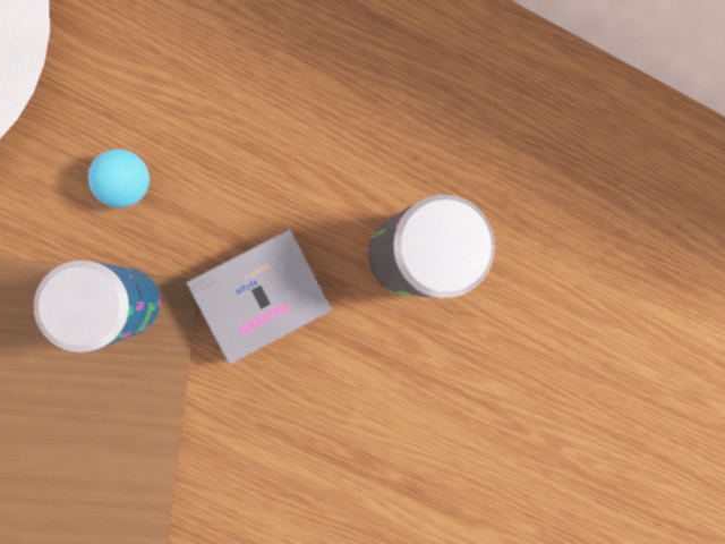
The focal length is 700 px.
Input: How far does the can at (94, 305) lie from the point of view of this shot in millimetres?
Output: 399mm
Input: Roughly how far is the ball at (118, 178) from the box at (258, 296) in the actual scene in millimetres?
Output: 131mm
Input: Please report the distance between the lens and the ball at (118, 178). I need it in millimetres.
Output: 494mm
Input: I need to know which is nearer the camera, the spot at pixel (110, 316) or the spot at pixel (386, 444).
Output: the spot at pixel (110, 316)
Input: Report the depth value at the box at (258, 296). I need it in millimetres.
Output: 516mm
